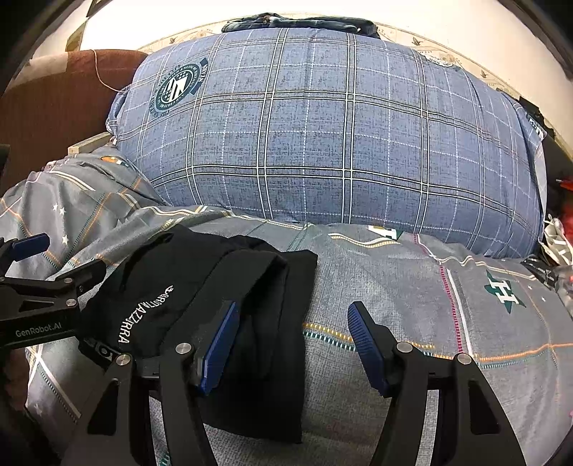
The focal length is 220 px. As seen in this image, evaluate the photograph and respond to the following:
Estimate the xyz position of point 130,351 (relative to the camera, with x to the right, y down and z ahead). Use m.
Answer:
(-0.094, 0.061, 0.092)

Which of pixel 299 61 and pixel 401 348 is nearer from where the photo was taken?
pixel 401 348

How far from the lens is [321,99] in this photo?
1.130 ft

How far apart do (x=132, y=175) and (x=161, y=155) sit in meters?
0.083

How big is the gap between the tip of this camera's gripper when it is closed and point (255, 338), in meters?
0.038

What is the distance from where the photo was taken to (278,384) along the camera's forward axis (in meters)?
0.125

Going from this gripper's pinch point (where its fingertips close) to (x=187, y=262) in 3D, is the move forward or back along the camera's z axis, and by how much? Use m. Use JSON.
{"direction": "forward", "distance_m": 0.038}

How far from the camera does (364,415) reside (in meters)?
0.118

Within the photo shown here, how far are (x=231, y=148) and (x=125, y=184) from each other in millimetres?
257

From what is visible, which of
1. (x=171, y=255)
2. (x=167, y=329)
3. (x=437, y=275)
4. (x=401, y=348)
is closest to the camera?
(x=401, y=348)

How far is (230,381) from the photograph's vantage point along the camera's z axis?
117 mm

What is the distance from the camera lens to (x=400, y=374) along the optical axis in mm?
64

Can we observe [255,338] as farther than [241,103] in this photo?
No

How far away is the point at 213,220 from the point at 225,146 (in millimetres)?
148

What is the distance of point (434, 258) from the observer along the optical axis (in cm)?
30.2

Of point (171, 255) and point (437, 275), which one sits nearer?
point (171, 255)

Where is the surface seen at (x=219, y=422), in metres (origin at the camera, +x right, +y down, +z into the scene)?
(-0.044, 0.109, 0.099)

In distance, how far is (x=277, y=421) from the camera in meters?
0.106

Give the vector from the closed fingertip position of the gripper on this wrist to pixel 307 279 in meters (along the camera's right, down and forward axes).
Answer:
(0.014, -0.006, 0.079)

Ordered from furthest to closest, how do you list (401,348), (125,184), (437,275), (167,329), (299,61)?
(125,184), (299,61), (437,275), (167,329), (401,348)

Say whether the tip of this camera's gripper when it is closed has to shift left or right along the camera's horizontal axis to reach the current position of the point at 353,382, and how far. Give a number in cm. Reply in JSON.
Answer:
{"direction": "right", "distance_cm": 4.6}

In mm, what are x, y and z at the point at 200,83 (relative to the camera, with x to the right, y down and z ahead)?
(-201, -358, 355)

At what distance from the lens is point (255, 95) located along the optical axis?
0.353 m

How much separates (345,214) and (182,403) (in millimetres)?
401

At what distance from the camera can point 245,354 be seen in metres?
0.130

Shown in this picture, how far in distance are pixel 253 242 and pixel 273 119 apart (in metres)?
0.253

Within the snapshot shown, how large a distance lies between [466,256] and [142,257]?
0.478 metres
